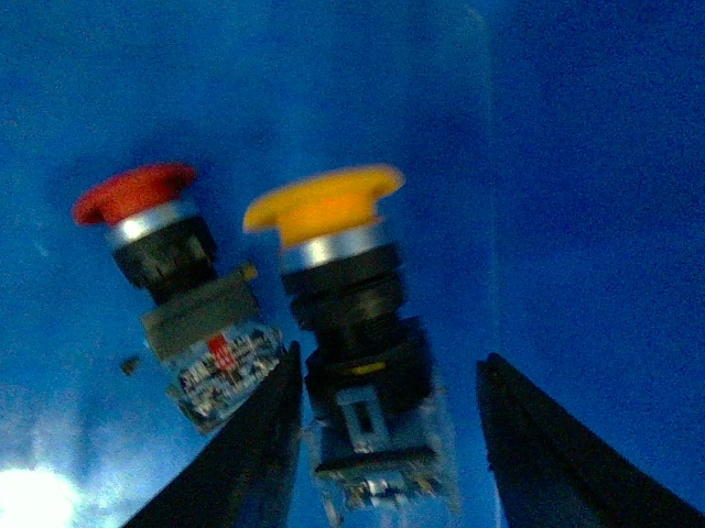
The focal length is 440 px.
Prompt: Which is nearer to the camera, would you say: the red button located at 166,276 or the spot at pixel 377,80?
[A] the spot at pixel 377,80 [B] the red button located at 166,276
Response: [B]

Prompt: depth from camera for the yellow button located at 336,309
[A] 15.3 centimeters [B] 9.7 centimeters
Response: [B]

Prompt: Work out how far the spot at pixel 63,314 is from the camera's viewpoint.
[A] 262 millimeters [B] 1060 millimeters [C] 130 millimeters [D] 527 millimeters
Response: [C]

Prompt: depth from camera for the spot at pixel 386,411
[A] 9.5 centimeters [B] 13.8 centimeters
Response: [A]

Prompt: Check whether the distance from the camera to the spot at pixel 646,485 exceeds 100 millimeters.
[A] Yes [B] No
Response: [B]

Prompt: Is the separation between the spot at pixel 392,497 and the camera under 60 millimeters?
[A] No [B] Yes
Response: [A]

